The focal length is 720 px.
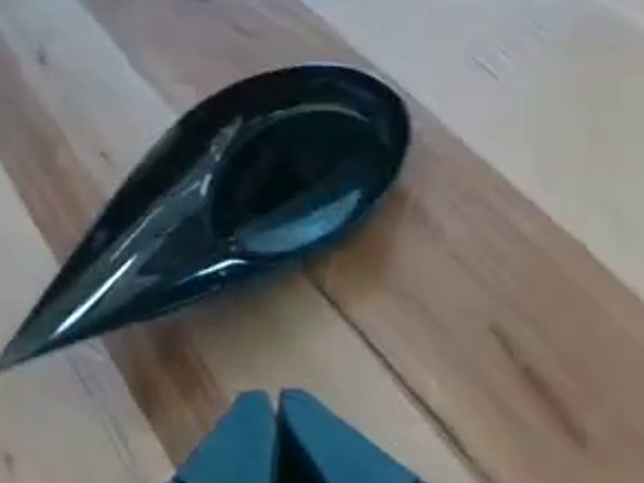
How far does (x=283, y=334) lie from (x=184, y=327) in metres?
0.022

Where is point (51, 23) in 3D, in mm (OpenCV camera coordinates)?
(-81, -65, 209)

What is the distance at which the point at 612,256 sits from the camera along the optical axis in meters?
0.143

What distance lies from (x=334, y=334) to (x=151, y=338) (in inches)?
1.57

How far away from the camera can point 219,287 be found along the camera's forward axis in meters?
0.146

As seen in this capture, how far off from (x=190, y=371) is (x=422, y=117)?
0.248 feet

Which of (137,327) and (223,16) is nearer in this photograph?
(137,327)

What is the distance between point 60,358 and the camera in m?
0.153

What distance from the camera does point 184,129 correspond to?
0.161 metres

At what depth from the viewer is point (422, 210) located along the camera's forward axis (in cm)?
15.5

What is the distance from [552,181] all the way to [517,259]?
1.8 centimetres

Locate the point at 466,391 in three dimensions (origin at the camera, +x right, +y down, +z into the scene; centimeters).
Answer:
(2.6, 2.8, 13.5)

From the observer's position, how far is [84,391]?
148 millimetres

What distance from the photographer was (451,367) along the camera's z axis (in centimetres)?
13.7

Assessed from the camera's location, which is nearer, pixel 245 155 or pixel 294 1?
pixel 245 155

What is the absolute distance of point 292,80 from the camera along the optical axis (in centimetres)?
16.4

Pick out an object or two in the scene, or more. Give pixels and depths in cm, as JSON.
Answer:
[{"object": "glossy black teardrop plate", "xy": [221, 204], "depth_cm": 15.1}]

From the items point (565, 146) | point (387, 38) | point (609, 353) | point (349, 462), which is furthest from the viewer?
point (387, 38)
